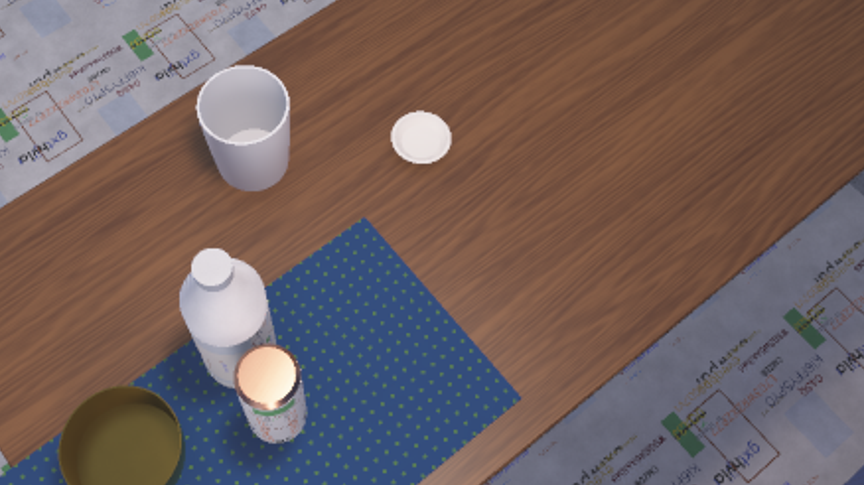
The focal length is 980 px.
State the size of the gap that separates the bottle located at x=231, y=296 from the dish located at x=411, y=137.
22.1 cm
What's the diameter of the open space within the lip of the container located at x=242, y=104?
8.1 cm
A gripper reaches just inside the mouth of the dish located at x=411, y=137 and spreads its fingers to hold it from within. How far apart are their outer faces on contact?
5.4 cm
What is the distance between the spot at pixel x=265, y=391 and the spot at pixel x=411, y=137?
35.5 cm
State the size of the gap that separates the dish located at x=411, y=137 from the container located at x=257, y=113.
10.5 cm
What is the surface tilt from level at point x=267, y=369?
0°
